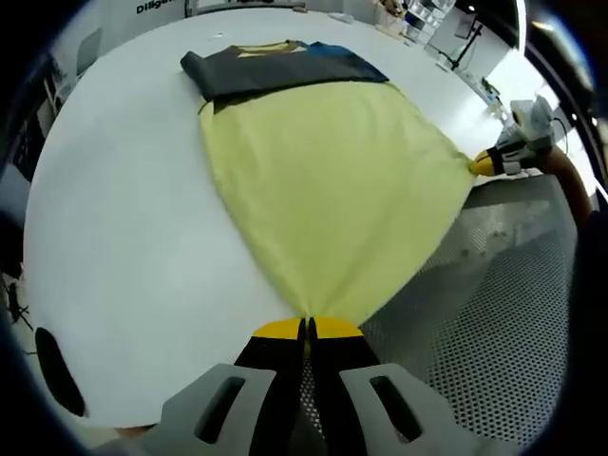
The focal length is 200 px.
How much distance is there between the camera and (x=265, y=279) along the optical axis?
5.01 inches

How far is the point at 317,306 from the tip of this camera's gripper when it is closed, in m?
0.010

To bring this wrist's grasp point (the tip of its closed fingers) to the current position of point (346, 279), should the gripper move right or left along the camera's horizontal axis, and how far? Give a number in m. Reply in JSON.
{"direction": "right", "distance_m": 0.029}

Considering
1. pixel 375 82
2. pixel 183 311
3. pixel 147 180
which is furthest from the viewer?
pixel 375 82

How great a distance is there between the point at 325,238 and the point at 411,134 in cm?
21.0

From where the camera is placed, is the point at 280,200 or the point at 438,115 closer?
the point at 280,200

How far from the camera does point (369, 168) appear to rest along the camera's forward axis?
0.184 meters

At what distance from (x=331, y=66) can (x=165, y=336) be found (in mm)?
396

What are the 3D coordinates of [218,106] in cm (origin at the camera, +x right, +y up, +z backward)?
(-9.4, 12.7, -17.0)

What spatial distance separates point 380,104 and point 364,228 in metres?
0.211

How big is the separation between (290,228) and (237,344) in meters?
0.089

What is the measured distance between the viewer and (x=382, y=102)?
249 mm

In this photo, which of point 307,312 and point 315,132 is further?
point 315,132

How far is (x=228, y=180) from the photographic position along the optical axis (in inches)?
5.69

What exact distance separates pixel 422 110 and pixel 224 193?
36.3cm

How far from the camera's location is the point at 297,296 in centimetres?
12.8

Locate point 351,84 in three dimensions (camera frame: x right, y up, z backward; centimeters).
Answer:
(6.6, 22.1, -24.8)

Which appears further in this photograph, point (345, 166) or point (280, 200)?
point (345, 166)

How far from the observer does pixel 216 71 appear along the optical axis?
0.179m

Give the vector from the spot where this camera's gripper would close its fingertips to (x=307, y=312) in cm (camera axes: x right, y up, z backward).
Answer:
(0.2, -0.5, 0.0)

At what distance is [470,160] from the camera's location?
0.256 meters

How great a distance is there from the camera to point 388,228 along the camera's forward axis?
16.4 centimetres

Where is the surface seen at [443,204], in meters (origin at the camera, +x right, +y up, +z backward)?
(0.158, 0.027, -0.197)

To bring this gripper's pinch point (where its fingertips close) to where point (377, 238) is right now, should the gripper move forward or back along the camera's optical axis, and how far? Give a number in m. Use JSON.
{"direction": "forward", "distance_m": 0.034}

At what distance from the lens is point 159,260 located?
0.112m

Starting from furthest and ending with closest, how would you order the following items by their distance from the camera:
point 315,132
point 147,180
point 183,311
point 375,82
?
point 375,82 → point 315,132 → point 147,180 → point 183,311

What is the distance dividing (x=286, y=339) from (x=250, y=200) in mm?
99
